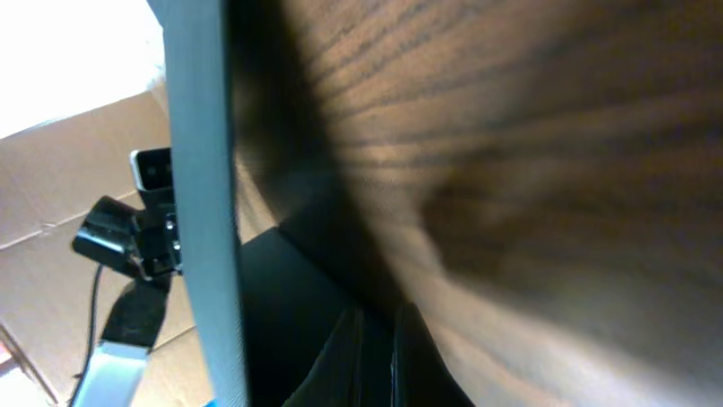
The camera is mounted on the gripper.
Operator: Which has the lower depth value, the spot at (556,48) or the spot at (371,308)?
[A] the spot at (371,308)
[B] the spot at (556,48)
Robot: [B]
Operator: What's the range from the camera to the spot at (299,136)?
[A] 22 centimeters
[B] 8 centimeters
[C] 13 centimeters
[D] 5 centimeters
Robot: [C]
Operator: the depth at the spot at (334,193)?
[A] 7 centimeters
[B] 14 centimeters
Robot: [B]
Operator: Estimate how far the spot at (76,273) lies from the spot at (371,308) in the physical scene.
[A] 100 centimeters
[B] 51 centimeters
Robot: [A]
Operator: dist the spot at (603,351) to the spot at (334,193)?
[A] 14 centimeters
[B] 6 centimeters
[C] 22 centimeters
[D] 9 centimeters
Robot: [D]
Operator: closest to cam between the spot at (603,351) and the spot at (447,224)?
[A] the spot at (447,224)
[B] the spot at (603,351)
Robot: [B]
